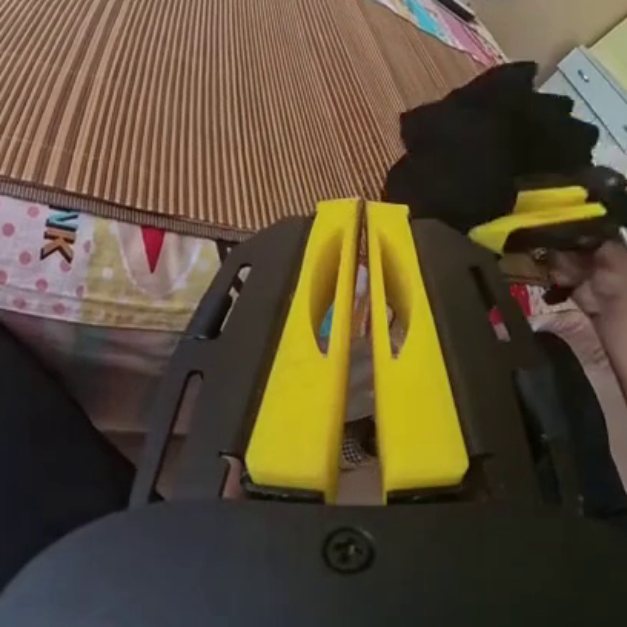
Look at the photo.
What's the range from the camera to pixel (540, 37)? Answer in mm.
approx. 2084 mm
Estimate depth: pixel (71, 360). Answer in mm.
approx. 378 mm
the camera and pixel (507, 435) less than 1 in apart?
no
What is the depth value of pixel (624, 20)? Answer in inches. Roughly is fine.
approx. 76 in
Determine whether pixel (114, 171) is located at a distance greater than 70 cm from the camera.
no
